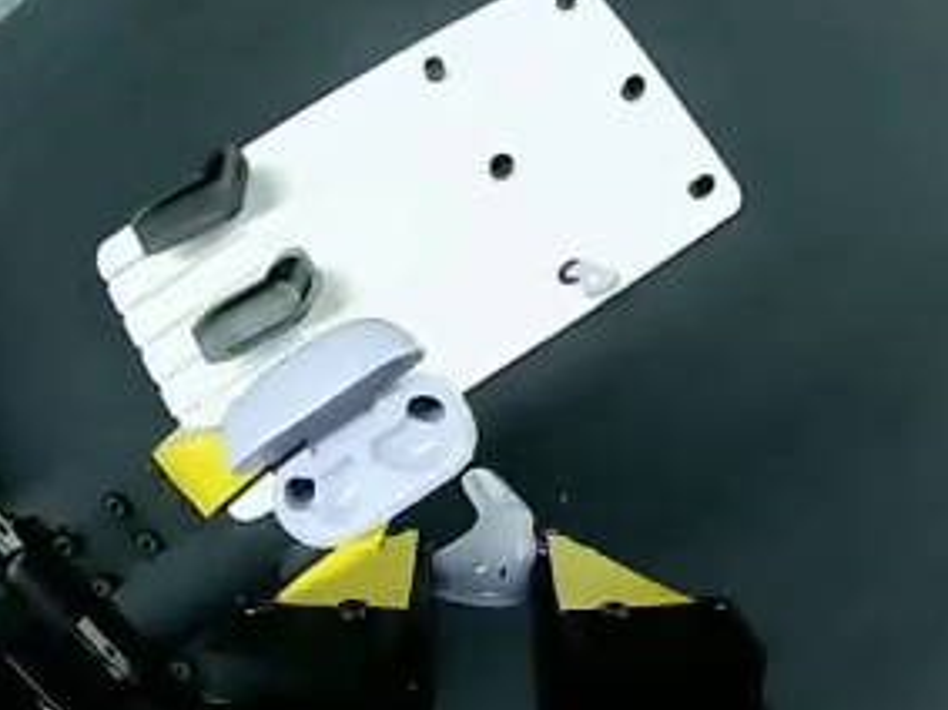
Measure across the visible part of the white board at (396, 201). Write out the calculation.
Real span: about 15.9 cm
Endpoints: (332, 93), (496, 370)
Span in the image = sqrt((496 - 332)^2 + (370 - 93)^2) = 322 px
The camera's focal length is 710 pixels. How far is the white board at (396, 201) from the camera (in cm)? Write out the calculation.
Distance = focal length * real span / span in the image = 710 * 15.9 / 322 = 35.1 cm
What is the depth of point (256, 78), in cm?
35.1
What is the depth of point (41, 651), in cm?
13.9
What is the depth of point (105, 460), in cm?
32.1
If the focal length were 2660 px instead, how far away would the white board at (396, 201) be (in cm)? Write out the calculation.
Distance = focal length * real span / span in the image = 2660 * 15.9 / 322 = 131.3 cm
